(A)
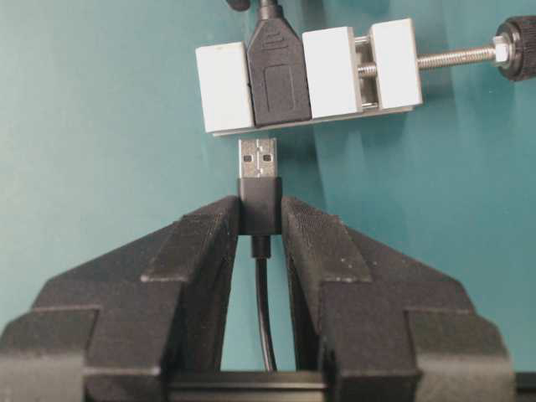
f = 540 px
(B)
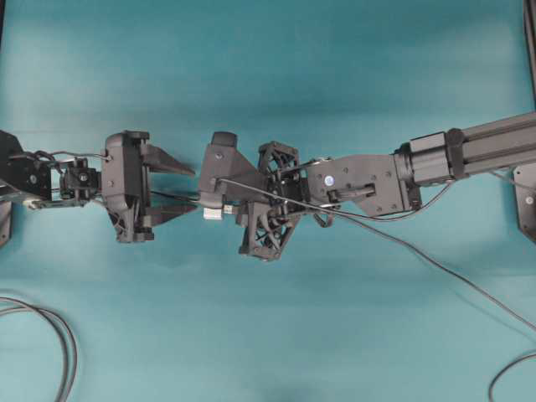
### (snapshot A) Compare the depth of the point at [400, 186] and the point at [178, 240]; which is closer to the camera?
the point at [178, 240]

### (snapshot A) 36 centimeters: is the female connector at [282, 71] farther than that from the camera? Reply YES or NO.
NO

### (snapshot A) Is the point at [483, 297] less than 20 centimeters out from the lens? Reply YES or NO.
YES

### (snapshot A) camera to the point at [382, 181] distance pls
roughly 17 centimeters

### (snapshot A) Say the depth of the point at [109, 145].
roughly 17 centimeters

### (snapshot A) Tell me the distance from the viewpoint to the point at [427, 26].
roughly 16 centimeters

